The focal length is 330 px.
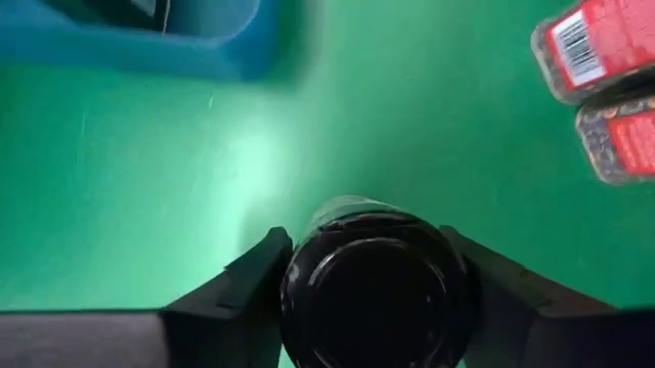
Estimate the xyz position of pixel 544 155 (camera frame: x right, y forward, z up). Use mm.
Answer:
(116, 178, 17)

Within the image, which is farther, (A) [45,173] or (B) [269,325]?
(A) [45,173]

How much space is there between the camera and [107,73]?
0.17 metres

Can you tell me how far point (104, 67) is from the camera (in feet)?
0.56

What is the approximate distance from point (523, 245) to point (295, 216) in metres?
0.12

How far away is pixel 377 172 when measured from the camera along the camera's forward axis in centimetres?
17.8

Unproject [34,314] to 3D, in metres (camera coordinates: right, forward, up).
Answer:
(-0.032, 0.035, -0.014)

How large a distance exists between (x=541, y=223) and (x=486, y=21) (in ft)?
0.37

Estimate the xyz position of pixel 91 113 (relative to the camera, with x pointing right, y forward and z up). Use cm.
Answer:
(-12.7, 17.5, 3.9)

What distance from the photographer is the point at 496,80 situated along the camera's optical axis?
17.8 centimetres

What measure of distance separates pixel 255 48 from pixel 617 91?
0.16m

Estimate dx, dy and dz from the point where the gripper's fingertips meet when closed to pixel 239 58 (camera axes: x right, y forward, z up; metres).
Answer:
(-0.046, 0.023, 0.070)

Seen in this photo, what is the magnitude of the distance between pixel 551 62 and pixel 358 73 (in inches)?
3.87

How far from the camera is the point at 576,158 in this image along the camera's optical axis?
0.18m

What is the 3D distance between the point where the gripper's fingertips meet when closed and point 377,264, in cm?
3.8

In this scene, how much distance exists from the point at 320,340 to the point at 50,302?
18.4 centimetres

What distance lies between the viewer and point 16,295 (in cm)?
17.6

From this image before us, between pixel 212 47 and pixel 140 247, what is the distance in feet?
0.40

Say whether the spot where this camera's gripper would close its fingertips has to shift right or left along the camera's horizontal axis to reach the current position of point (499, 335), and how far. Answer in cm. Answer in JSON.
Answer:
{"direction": "right", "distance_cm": 2.6}

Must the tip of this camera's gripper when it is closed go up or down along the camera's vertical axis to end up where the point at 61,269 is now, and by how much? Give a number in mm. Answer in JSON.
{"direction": "down", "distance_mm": 25}

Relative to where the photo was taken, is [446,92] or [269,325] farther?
[446,92]

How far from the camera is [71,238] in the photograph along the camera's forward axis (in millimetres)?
176

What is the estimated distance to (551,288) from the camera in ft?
0.21

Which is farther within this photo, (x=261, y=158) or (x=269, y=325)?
(x=261, y=158)

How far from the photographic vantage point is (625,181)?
165 millimetres
